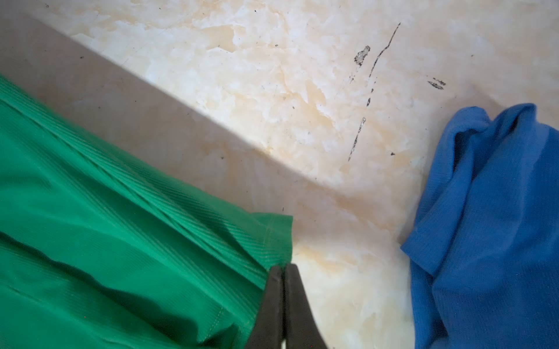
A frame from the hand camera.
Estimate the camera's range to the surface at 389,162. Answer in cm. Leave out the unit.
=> 17.9
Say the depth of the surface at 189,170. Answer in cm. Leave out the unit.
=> 18.2
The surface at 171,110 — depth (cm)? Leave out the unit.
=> 19.2
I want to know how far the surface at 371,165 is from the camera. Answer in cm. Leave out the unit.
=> 17.9
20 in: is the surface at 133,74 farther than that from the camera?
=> no
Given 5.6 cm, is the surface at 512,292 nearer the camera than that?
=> no
